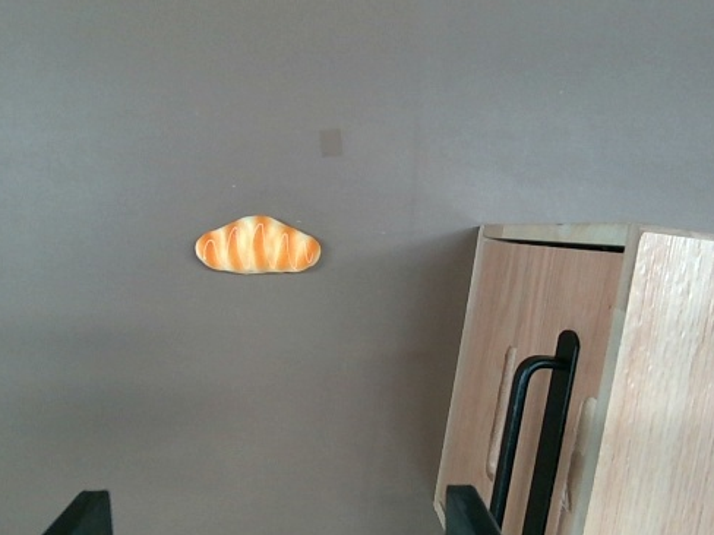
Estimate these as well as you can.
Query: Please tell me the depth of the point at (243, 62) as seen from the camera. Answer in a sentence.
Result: The distance from the camera to the point at (243, 62) comes out to 0.621 m.
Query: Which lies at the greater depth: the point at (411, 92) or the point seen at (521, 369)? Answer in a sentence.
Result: Between the point at (411, 92) and the point seen at (521, 369), the more distant from the lens is the point at (411, 92).
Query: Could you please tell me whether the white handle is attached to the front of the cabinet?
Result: The handle is actually black.
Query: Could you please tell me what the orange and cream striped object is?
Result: It looks like a bread roll or croissant, possibly a toy one.
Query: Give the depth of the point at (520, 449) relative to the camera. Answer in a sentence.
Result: Looking through the camera, the point at (520, 449) is about 0.455 m away.
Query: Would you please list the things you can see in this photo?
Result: I can see a toy croissant or bread roll, a wooden cabinet with a handle, a grey surface, and the dark tips of the gripper.
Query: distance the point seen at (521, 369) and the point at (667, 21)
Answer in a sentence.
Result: The distance of the point seen at (521, 369) from the point at (667, 21) is about 0.480 m.
